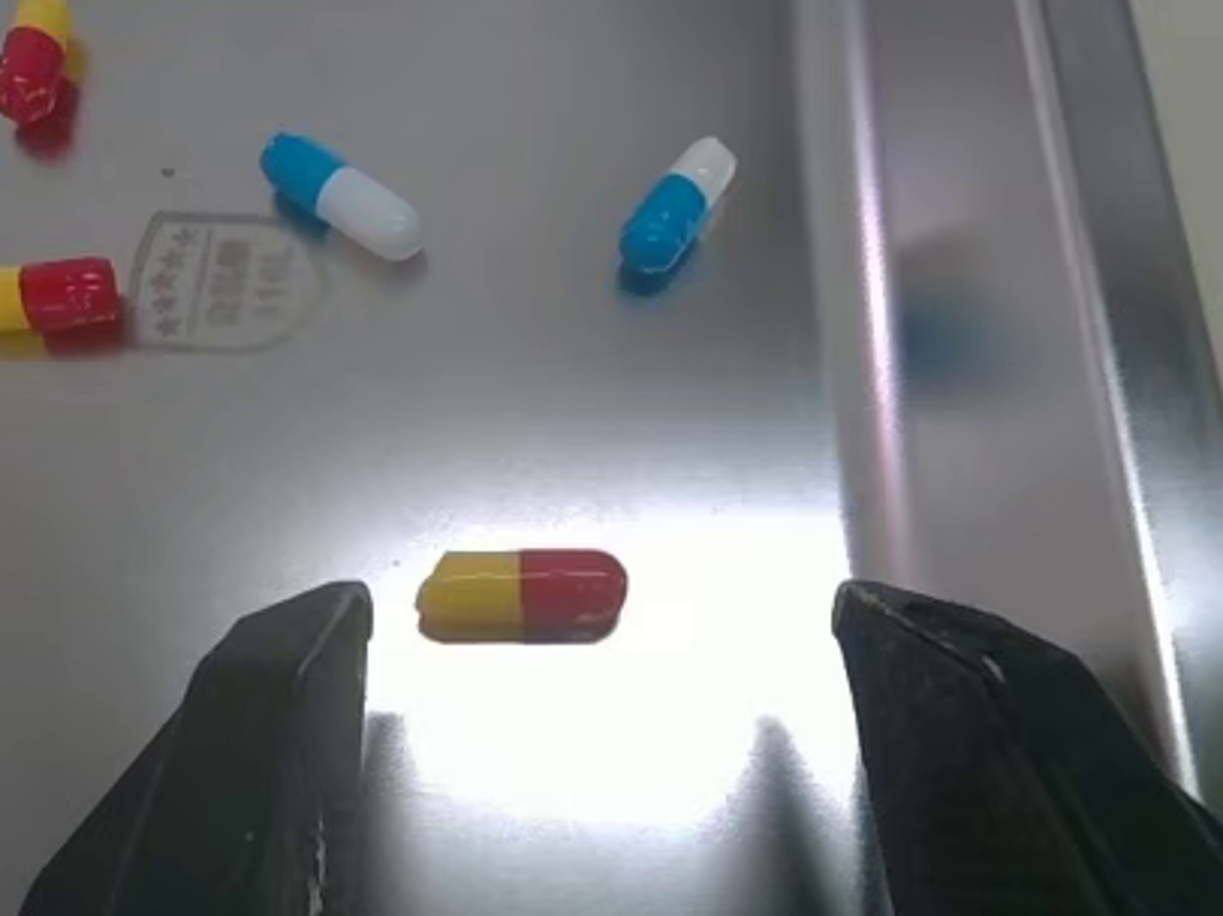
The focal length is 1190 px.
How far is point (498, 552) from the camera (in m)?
0.12
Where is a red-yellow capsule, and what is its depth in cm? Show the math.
Position in the image: (525, 592)
Endpoints: (417, 596), (625, 596)
Apparent span = 625 - 417 = 208 px
True span: about 2.1 cm
Depth = focal length * true span / apparent span = 1190 * 2.1 / 208 = 12.0 cm
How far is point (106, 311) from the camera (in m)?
0.14
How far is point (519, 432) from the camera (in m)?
0.13
